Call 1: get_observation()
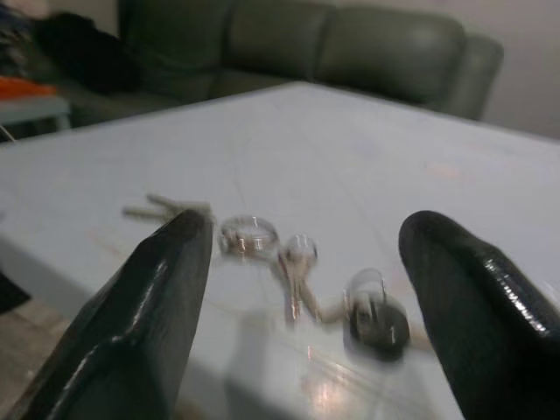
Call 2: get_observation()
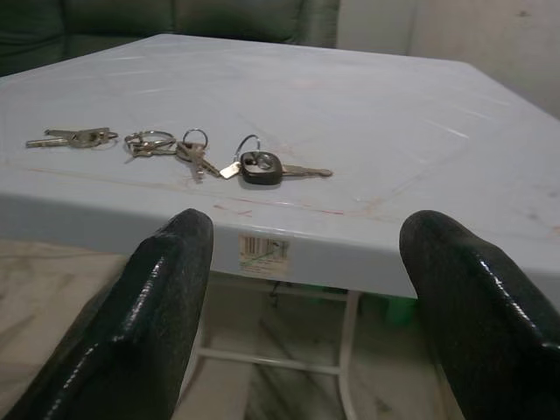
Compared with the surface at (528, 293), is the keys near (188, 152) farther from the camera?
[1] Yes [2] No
1
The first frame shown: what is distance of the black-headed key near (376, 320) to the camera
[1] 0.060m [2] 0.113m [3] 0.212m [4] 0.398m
3
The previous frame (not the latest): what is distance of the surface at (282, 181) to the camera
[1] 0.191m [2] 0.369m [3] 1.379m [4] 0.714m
2
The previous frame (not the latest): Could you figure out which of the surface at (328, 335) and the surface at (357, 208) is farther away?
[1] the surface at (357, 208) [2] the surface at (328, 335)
1
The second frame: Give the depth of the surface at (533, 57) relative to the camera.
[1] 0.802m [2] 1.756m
1
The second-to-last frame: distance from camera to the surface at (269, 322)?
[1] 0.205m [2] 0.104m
1
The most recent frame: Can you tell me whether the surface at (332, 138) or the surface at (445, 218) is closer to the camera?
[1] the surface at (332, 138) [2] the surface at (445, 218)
2
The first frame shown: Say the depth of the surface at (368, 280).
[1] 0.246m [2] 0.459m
1
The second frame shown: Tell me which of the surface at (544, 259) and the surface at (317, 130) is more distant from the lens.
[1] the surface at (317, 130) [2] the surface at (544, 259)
1
